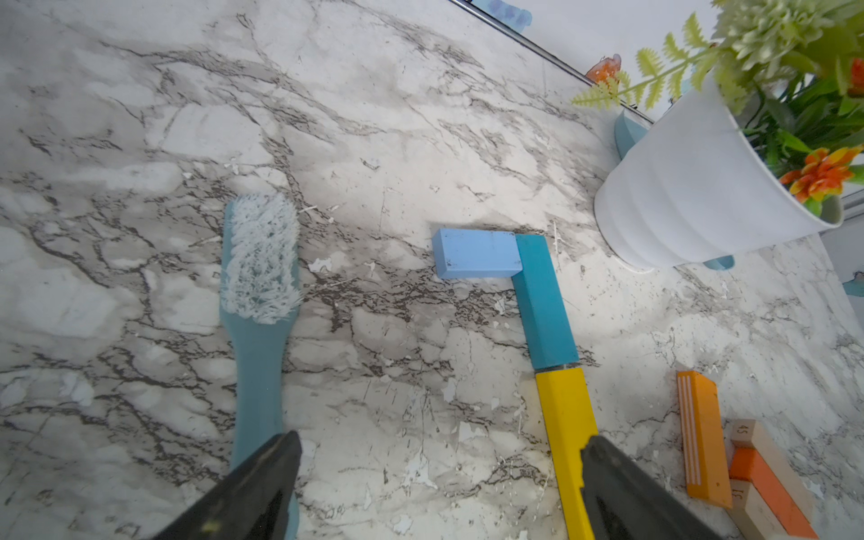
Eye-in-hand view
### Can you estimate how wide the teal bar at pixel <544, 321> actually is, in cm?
3.0

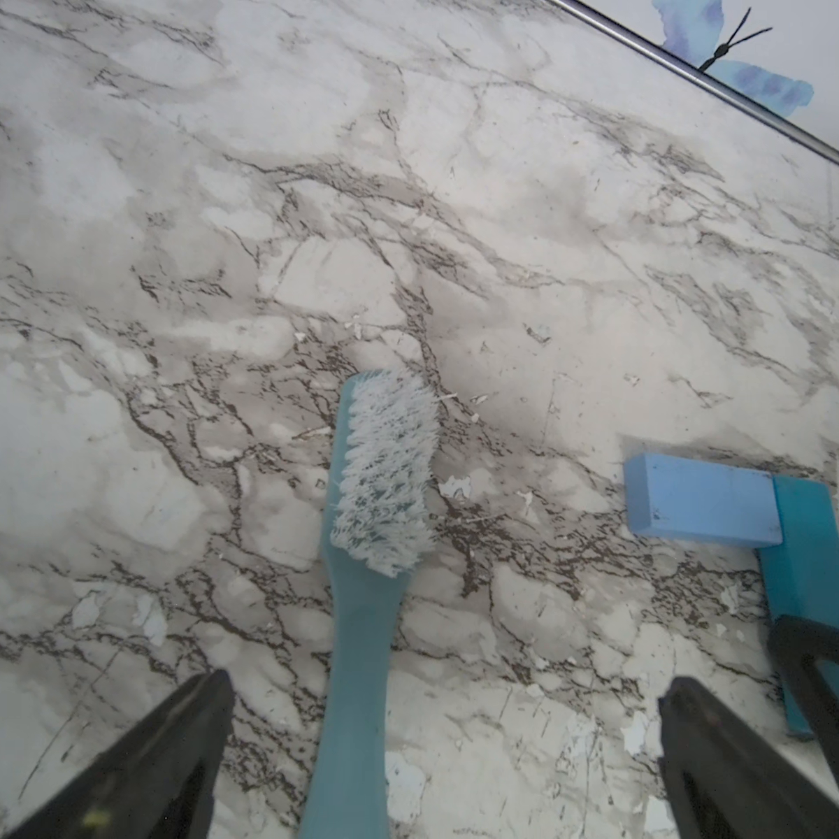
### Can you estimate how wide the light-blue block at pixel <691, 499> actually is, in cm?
3.1

